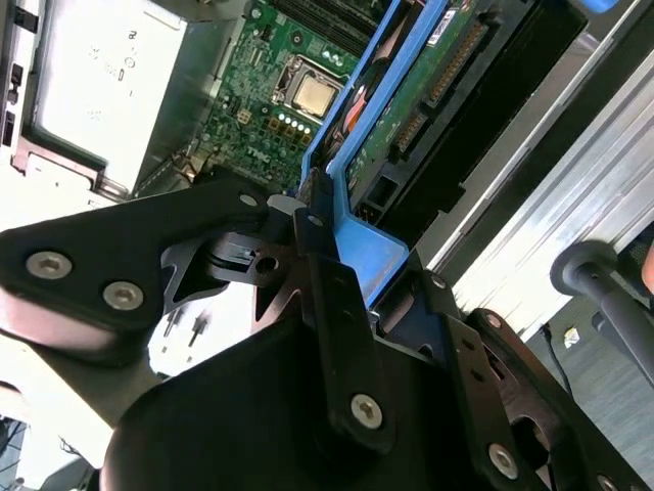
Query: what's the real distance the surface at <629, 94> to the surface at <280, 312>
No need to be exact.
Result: About 0.49 meters apart.
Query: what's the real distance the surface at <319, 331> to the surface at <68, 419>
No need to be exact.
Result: About 0.04 meters apart.
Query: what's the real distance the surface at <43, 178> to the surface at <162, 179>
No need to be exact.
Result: About 0.10 meters apart.
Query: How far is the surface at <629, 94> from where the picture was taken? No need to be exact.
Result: It's 0.42 meters away.
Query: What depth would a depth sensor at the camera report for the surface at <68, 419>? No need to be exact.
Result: Looks like 0.06 meters.
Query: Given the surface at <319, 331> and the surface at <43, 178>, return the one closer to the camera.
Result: The nearer one is the surface at <319, 331>.
